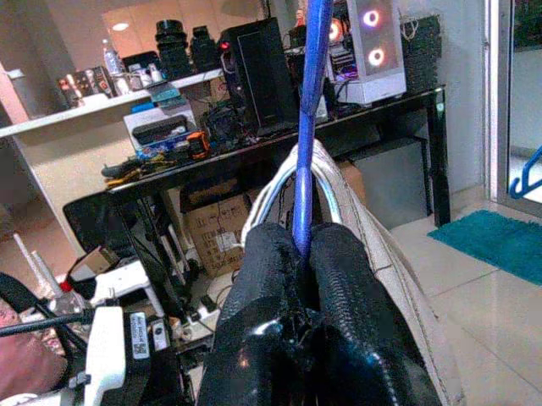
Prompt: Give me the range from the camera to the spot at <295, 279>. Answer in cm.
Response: The camera is 6.8 cm from the spot at <295, 279>.

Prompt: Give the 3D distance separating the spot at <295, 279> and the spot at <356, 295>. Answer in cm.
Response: Roughly 1.2 cm.

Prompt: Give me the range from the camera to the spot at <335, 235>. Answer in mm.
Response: Roughly 85 mm.

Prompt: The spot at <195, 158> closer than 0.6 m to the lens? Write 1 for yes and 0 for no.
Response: 0

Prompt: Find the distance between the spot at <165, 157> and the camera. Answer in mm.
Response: 1209 mm from the camera.

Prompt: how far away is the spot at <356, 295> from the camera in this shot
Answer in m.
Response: Close to 0.065 m.

